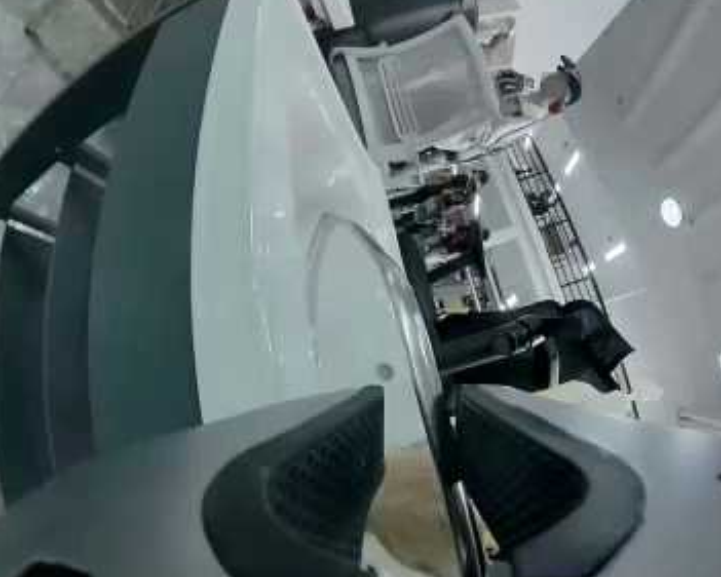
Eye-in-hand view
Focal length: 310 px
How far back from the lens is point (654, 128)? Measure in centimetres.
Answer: That's 389.9 centimetres.
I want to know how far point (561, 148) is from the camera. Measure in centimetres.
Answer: Roughly 572.4 centimetres.
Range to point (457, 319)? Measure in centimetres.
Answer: Depth: 118.9 centimetres.
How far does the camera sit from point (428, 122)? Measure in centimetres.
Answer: 95.4 centimetres.
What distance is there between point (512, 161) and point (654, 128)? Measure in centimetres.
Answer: Close to 312.1 centimetres.
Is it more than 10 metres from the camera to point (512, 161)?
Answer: Nope.
